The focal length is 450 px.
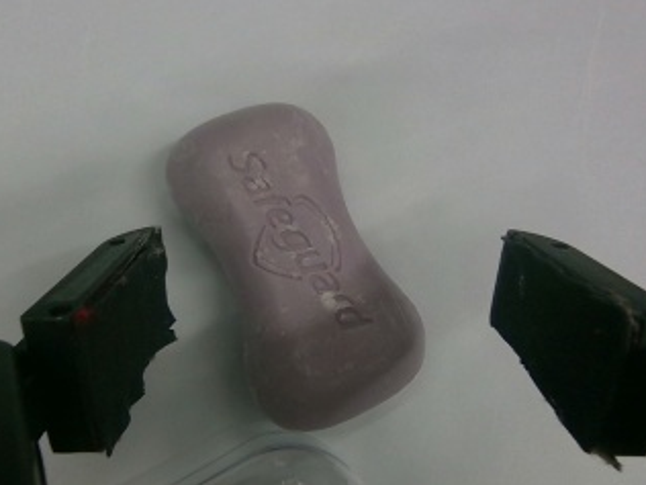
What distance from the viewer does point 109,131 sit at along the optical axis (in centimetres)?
15.0

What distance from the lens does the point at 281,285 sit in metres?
0.116

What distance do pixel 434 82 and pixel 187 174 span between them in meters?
0.109

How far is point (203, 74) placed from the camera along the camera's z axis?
6.40 inches

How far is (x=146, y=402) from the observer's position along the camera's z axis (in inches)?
5.11

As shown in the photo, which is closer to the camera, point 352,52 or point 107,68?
point 107,68

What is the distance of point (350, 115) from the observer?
0.170m

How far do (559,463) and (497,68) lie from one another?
0.149 meters

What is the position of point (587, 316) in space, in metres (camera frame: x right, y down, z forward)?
(0.044, 0.012, 0.077)

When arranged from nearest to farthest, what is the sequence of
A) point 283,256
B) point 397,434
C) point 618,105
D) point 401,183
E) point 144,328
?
point 144,328, point 283,256, point 397,434, point 401,183, point 618,105

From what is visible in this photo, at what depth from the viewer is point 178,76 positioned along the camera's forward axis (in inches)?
6.32

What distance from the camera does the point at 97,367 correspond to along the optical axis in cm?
6.8

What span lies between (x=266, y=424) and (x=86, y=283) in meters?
0.082

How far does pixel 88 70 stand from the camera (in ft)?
0.507

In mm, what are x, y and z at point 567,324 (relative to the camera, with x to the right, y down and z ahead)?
(43, 14, 81)

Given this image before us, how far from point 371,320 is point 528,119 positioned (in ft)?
0.390

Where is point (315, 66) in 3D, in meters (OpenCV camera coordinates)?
(-0.003, -0.068, 0.173)

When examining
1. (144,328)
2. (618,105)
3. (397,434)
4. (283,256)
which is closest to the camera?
(144,328)

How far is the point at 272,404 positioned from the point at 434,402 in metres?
0.059

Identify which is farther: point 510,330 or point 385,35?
point 385,35

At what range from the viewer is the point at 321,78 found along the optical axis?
0.563ft

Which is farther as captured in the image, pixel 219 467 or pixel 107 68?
pixel 107 68

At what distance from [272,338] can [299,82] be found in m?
0.102
